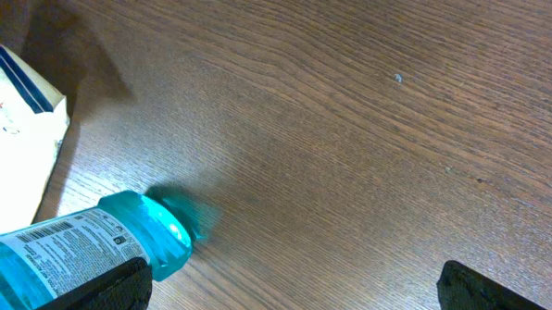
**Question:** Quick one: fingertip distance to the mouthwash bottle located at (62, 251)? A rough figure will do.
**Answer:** I estimate 0.14 m.

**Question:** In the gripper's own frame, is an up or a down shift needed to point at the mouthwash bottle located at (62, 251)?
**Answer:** Move down.

